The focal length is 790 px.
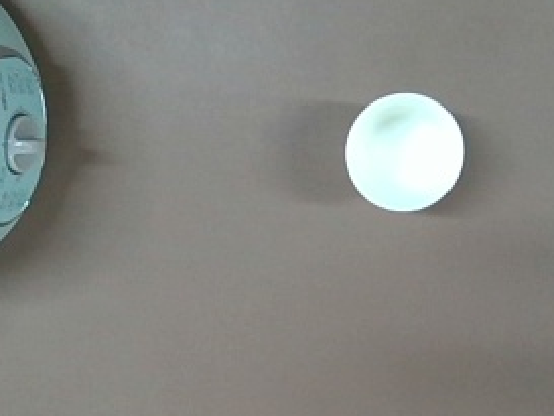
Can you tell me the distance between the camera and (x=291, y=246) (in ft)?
2.036

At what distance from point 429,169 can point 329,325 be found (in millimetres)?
167

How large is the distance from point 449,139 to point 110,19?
0.276 meters

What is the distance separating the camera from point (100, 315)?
2.114ft

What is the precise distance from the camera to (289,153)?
24.13 inches

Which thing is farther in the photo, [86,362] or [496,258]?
[86,362]

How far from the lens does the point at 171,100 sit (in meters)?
0.619

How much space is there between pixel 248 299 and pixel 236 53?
190 millimetres

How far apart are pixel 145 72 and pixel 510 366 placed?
0.367 meters

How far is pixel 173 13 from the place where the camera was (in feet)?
2.006

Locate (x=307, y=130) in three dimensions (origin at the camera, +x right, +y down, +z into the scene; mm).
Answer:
(24, -58, 610)

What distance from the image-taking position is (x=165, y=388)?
64.5cm

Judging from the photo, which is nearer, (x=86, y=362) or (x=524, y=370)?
(x=524, y=370)

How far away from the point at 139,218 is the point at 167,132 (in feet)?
0.233

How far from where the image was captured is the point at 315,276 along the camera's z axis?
621 millimetres

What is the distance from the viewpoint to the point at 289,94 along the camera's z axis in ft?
1.995

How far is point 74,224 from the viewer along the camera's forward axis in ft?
2.094

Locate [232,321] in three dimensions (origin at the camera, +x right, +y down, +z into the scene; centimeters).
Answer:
(-3.6, 9.2, 63.3)

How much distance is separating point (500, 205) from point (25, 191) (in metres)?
0.352

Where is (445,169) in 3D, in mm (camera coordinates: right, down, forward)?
(111, -25, 520)

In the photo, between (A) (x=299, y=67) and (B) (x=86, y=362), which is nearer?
(A) (x=299, y=67)
